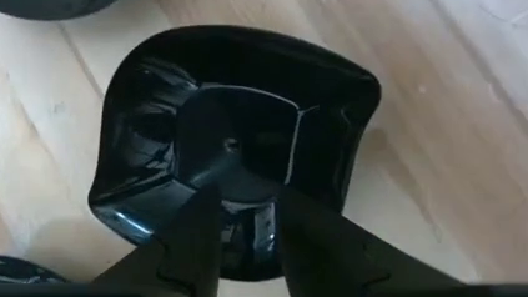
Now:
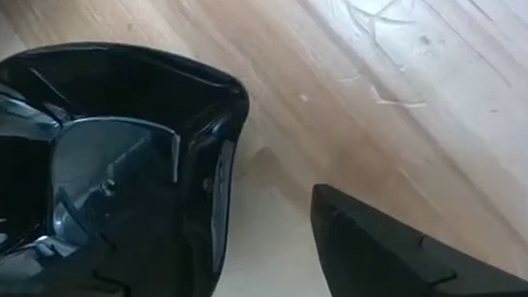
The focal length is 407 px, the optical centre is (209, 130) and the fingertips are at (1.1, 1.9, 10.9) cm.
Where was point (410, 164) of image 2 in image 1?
[511, 158]
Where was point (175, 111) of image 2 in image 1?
[304, 91]
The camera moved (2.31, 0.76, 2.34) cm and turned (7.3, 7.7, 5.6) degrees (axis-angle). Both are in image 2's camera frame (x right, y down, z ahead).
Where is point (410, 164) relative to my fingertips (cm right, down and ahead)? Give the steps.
Match in image 1: (511, 158)
Lens distortion: small, but the point shifts too little to triangulate reliably
Estimated depth ≈ 10.9 cm
Right of the camera = (x − centre x) × depth / focal length = (410 − 209) × 10.9 / 407 = 5.4 cm
Down from the camera = (y − centre y) × depth / focal length = (164 − 130) × 10.9 / 407 = 0.9 cm
From the fingertips = (right, down, depth) − fingertips = (5.4, 0.9, 10.9) − (1.1, 1.9, 10.9) = (4.3, -1.0, 0.0) cm
Would the fingertips close on that exact spot? maybe
